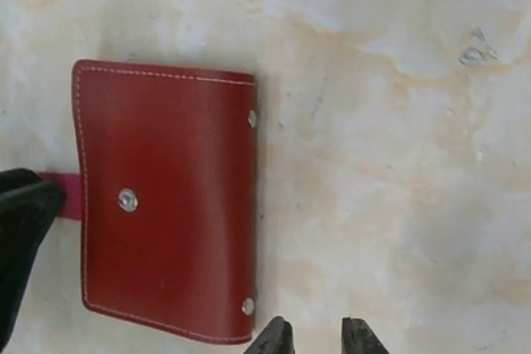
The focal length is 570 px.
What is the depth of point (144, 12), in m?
0.227
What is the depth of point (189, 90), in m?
0.207
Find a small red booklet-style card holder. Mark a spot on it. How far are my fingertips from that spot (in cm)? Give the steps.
Where the fingertips would meet: pixel (318, 327), depth ~ 14.9 cm
Small red booklet-style card holder: pixel (160, 195), depth ~ 22.2 cm
Forward = object depth - fingertip depth = 22.2 - 14.9 = 7.3 cm
Right of the fingertips ~ -6.4 cm
Down from the fingertips ~ -4.1 cm
Total distance = sqrt(forward**2 + right**2 + down**2) = sqrt(7.3**2 + (-6.4)**2 + (-4.1)**2) = 10.5 cm
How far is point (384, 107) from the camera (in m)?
0.202
